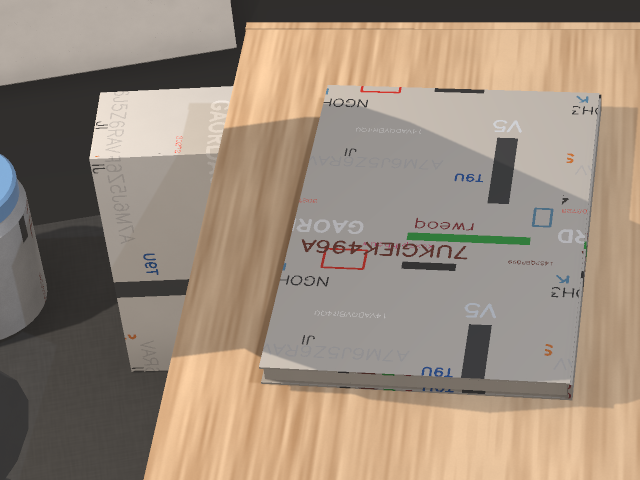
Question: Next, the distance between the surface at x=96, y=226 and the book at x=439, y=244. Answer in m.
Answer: 0.472 m

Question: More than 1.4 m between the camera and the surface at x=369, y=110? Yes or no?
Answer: no

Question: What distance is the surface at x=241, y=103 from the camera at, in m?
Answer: 1.160 m

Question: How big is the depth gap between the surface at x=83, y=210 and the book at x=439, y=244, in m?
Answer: 1.459 m

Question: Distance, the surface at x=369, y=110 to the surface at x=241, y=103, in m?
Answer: 0.073 m

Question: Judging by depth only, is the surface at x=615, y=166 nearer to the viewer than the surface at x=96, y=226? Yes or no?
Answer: yes

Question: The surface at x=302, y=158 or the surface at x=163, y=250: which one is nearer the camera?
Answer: the surface at x=302, y=158

